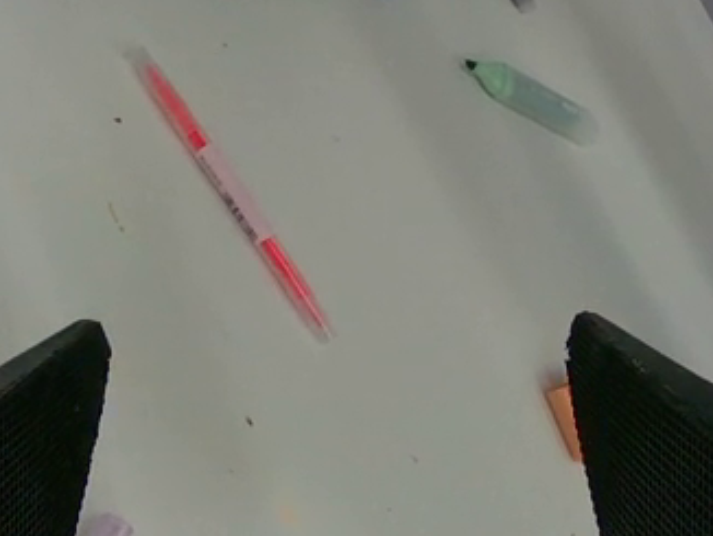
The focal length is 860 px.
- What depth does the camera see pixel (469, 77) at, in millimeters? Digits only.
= 504
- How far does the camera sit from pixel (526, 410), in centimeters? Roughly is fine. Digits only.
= 43
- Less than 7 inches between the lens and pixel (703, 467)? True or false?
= True
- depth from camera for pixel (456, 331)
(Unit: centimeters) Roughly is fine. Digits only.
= 43
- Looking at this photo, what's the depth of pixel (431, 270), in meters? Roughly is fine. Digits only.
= 0.43
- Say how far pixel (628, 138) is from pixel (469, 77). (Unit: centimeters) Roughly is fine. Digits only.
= 14
